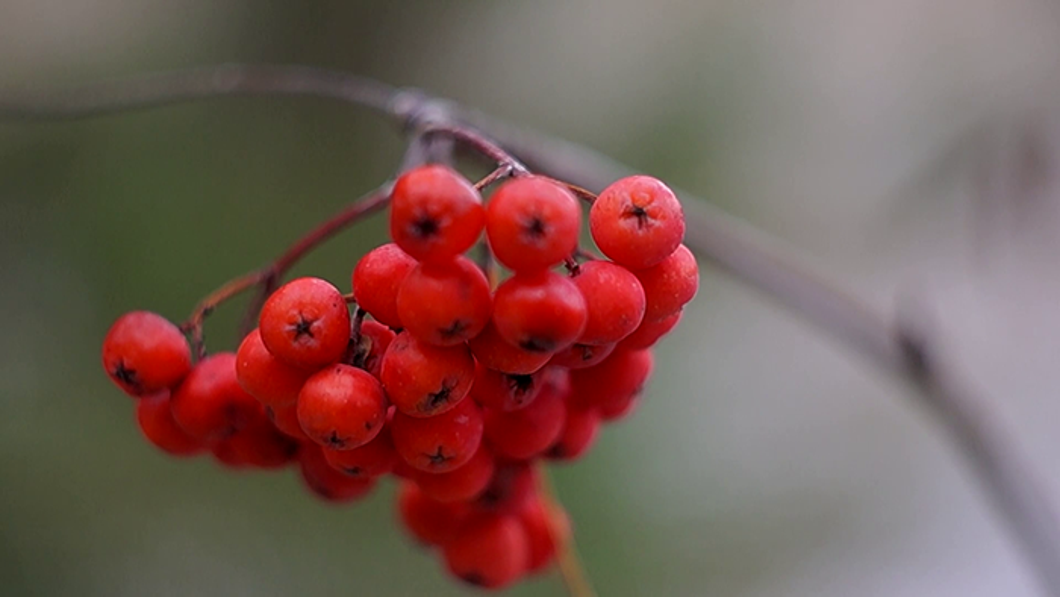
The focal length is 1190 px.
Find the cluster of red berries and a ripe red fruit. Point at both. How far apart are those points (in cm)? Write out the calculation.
Cluster of red berries: at (439, 361), depth ≈ 11.3 cm
Ripe red fruit: at (435, 214), depth ≈ 10.5 cm
Offset in the image plane ≈ 1.3 cm
Depth offset = 11.3 − 10.5 = 0.8 cm
Total distance = √(offset in the image plane² + depth offset²) = √(1.3² + 0.8²) = 1.5 cm
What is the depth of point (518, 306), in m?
0.11
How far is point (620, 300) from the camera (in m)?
0.11
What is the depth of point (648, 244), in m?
0.11
